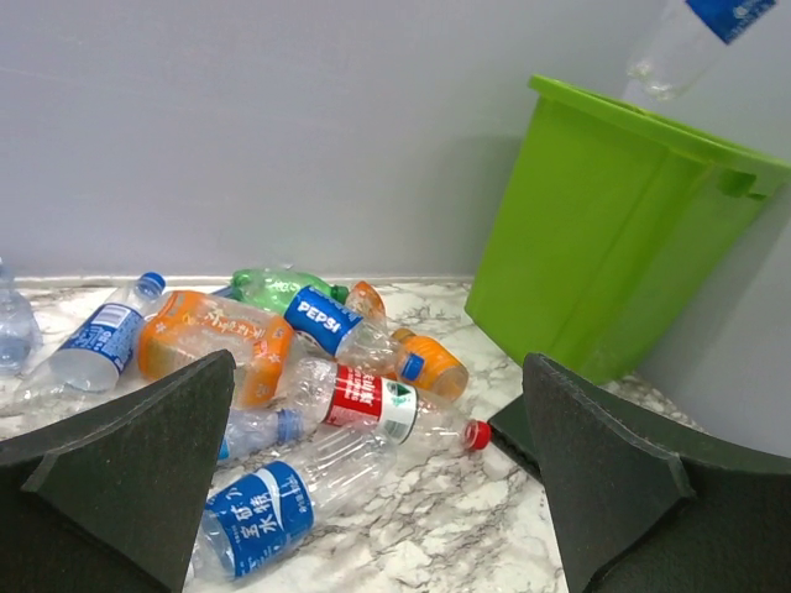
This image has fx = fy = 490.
**Question:** To tow the bottle at (256, 519) further from the centre of the photo, which side of it should the rope be tied to, left or right?
**Answer:** left

**Question:** What sign is the bottle at (256, 519)'s horizontal offset from centre if leftward counts as positive, positive or negative?
**Answer:** positive

